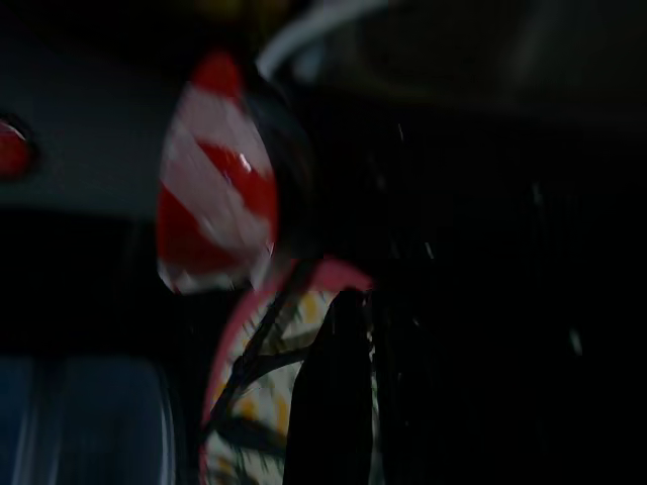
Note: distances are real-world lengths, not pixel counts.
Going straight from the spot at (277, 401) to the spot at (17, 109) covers 22.2cm.
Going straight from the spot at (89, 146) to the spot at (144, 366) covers 23.1cm.
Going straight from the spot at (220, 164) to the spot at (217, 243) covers 5.7cm.
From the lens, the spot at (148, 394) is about 37.6cm away.
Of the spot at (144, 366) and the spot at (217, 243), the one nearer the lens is the spot at (217, 243).
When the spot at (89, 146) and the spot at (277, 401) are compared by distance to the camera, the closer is the spot at (277, 401).
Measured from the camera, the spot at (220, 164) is 28.9cm away.
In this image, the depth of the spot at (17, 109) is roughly 23.5cm.
